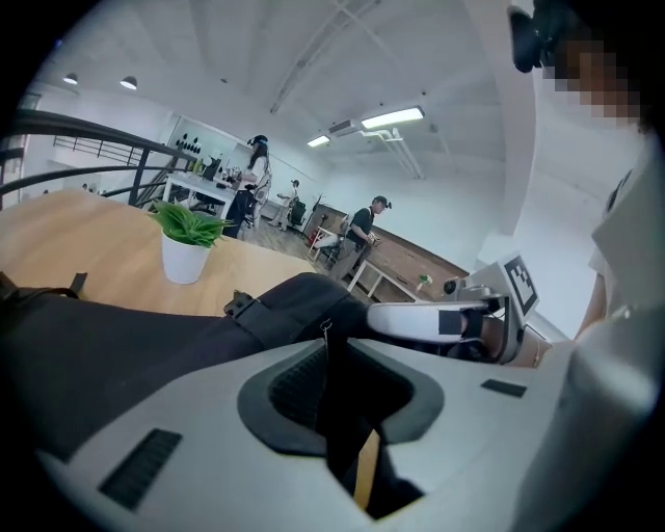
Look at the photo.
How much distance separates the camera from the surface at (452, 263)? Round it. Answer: 7 ft
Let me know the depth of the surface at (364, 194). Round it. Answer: 13 ft
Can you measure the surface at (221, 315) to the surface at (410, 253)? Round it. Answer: 10 ft
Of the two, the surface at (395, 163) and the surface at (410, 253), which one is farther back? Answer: the surface at (395, 163)
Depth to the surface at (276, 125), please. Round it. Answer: 12 ft
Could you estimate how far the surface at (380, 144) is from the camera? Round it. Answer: 10 ft
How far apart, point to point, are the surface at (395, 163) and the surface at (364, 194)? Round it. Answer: 4 ft
